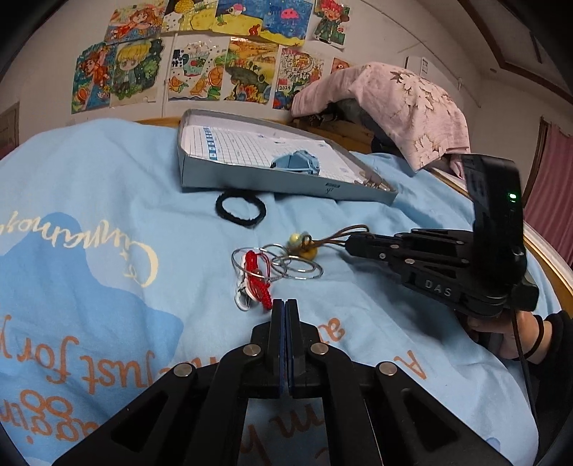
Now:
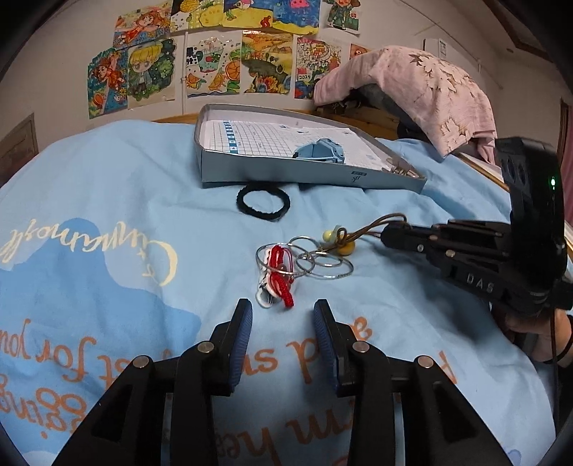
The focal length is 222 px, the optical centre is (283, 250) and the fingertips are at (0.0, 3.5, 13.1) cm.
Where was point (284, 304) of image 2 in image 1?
[263, 307]
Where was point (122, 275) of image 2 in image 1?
[103, 274]
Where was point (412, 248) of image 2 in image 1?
[374, 257]
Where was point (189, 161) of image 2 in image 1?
[170, 164]
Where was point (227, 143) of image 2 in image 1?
[207, 149]
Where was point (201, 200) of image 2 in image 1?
[182, 204]
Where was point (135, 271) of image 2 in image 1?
[117, 270]
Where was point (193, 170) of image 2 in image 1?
[174, 174]
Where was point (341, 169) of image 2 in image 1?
[316, 180]
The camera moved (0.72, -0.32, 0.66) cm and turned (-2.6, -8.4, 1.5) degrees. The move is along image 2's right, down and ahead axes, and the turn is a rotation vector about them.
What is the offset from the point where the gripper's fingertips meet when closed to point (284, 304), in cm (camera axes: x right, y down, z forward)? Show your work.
Same point in image 1: (263, 307)
Lens distortion: too large to triangulate
Depth ≈ 12.8 cm
Right of the camera = (x − centre x) × depth / focal length = (284 − 283) × 12.8 / 222 = 0.1 cm
Down from the camera = (y − centre y) × depth / focal length = (304 − 250) × 12.8 / 222 = 3.1 cm
Offset = (right, down, depth) − fingertips = (0.1, 3.1, 12.8) − (0.0, 3.5, 13.1) = (0.1, -0.4, -0.3) cm
Between the fingers? yes
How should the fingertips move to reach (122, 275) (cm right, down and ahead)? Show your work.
Same point in image 1: (103, 274)
Lens distortion: too large to triangulate
Depth ≈ 11.4 cm
Right of the camera ≈ -10.3 cm
Down from the camera ≈ 1.6 cm
Offset = (right, down, depth) − fingertips = (-10.3, 1.6, 11.4) − (0.0, 3.5, 13.1) = (-10.3, -1.9, -1.7) cm
Between the fingers? no
